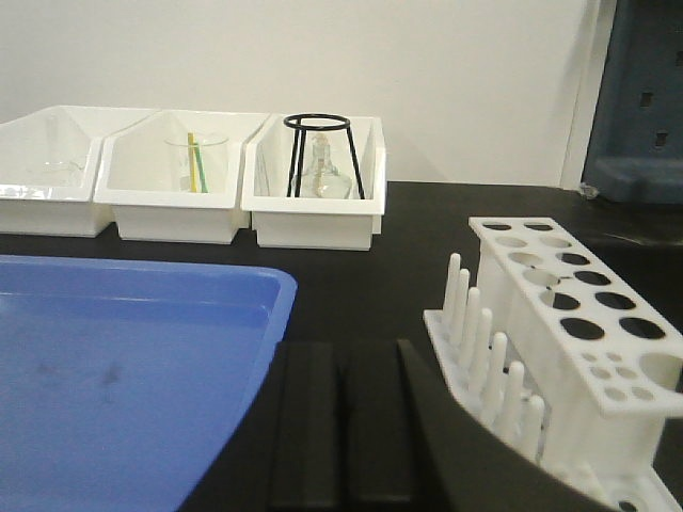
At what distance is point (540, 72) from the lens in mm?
785

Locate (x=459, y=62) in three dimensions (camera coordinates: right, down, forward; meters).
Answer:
(0.175, -0.265, 0.784)

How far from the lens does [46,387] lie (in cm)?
38.2

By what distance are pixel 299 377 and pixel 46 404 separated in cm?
34.4

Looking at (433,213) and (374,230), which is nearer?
(374,230)

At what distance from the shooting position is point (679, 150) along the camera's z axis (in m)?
0.79

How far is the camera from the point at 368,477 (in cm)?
7.3

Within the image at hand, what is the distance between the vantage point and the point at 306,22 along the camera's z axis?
2.530 feet

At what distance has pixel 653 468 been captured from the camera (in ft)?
1.09

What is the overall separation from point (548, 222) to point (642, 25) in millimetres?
464

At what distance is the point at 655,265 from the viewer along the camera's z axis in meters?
0.62

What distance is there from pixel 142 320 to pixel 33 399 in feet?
0.36

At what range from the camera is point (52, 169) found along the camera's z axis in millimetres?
733

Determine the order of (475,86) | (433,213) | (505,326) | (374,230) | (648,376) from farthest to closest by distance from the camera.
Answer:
(475,86) > (433,213) > (374,230) > (505,326) > (648,376)

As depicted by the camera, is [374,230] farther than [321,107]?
No

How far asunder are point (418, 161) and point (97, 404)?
0.61 m

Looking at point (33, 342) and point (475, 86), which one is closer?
point (33, 342)

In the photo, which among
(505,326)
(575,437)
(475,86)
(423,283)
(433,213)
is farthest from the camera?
(475,86)

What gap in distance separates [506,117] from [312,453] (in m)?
0.81

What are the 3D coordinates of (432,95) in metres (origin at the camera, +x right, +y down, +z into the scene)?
(0.140, -0.222, 0.805)

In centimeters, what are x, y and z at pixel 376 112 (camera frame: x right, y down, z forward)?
(5.5, -19.9, 81.8)

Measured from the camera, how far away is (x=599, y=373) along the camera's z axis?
26.6 centimetres

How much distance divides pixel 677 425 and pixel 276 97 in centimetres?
65.8
